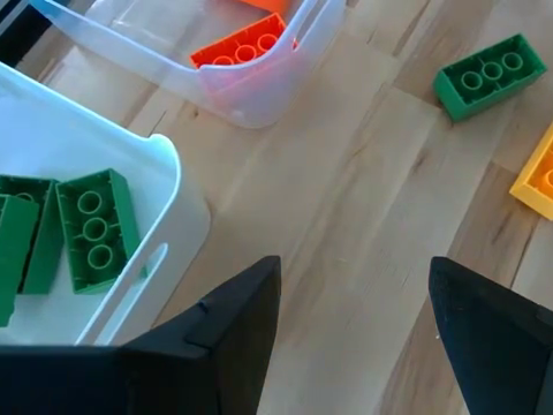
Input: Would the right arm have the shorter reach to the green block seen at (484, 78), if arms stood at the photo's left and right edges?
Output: Yes.
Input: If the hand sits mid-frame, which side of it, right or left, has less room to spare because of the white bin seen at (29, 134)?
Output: Left.
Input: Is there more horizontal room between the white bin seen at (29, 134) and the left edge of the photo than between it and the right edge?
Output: No.
